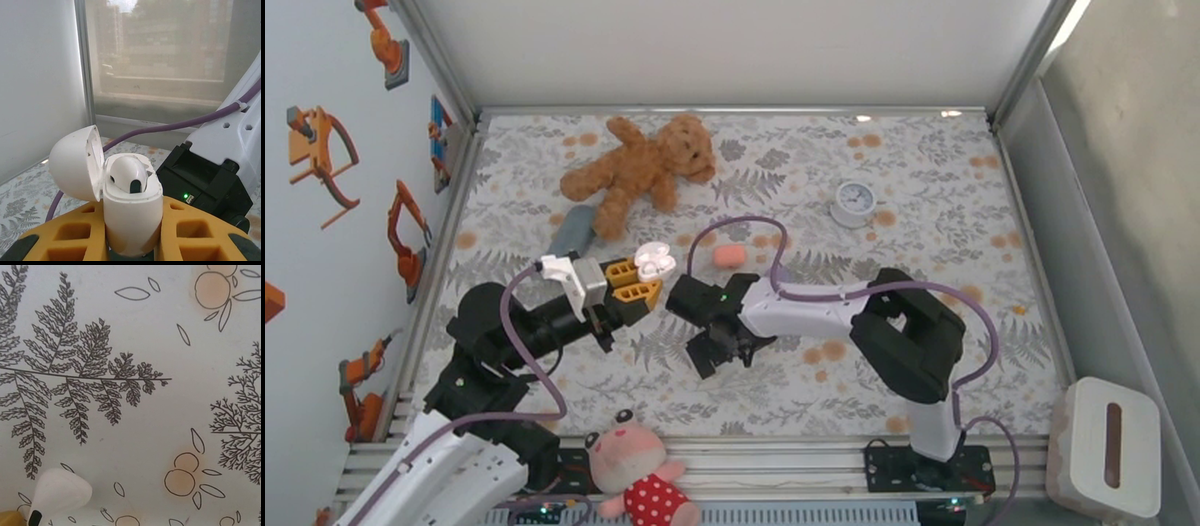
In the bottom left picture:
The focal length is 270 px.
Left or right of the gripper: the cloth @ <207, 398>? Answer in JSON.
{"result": "right"}
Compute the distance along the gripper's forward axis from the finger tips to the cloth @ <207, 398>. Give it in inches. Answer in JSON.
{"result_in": 0.4}
